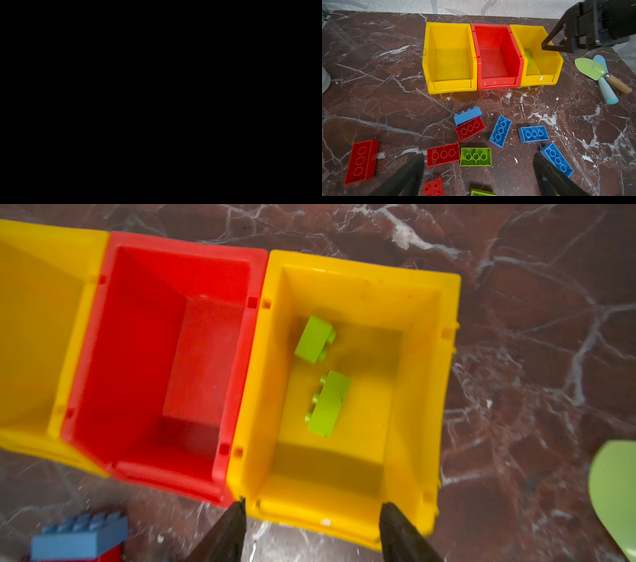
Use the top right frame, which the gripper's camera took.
side offset from the jaws to the loose green brick at (475, 156) (centimeters; use signs: + is right)	-0.3
the loose green brick at (475, 156) approach depth from the gripper tips (centimeters)	9.4
